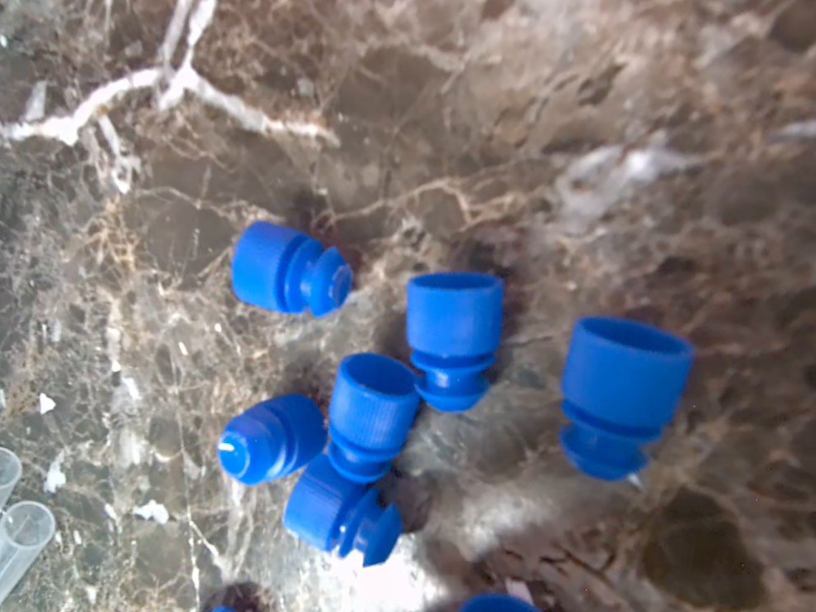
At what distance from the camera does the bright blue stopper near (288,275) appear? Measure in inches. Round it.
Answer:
4 inches.
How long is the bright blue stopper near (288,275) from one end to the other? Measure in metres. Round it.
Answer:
0.02 metres.
